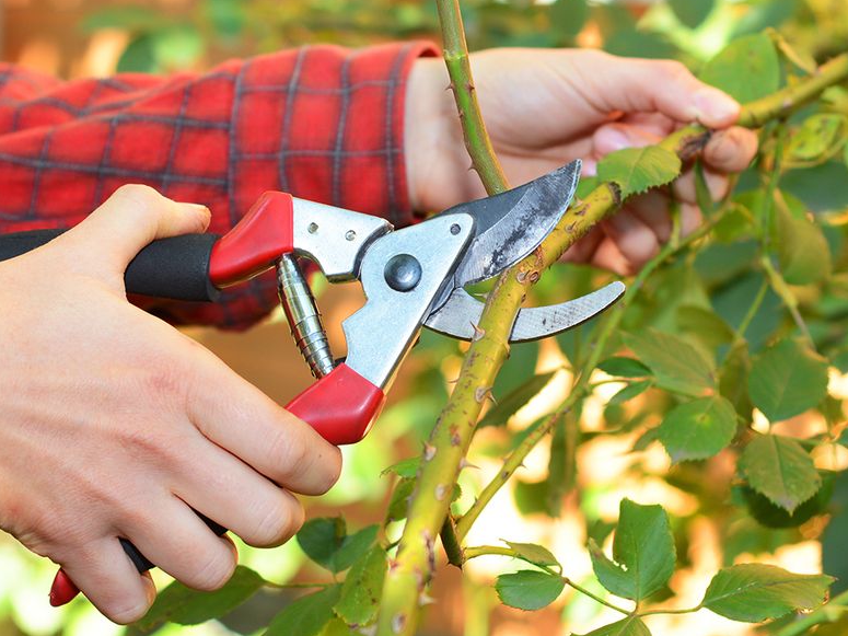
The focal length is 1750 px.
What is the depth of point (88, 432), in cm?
48.1
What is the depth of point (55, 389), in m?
0.48
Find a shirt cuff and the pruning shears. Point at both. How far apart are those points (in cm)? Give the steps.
Shirt cuff: at (325, 128), depth ≈ 67.6 cm
Pruning shears: at (382, 273), depth ≈ 53.2 cm
Gap in the image plane ≈ 6.0 cm
Depth gap = 67.6 - 53.2 = 14.4 cm
Total distance = √(gap in the image plane² + depth gap²) = √(6.0² + 14.4²) = 15.6 cm
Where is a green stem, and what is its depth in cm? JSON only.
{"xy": [576, 384], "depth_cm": 50.6}
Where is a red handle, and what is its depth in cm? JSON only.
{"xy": [316, 408], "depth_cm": 51.1}
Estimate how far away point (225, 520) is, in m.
0.49
